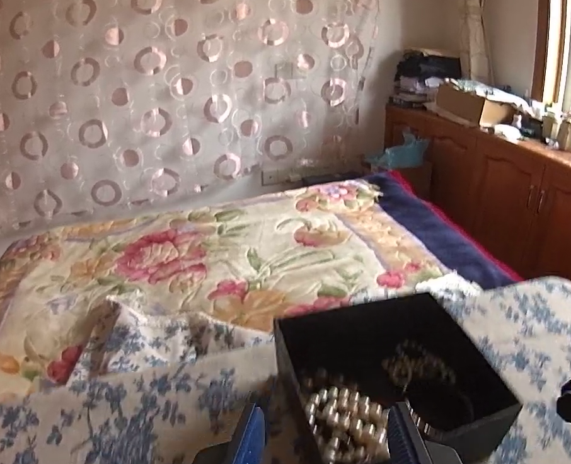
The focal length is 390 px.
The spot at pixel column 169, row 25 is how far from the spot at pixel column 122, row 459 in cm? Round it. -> Around 192 centimeters
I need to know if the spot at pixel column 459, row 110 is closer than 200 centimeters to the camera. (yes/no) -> Yes
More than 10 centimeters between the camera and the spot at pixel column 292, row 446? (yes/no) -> Yes
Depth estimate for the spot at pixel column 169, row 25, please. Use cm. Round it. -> Around 166 centimeters
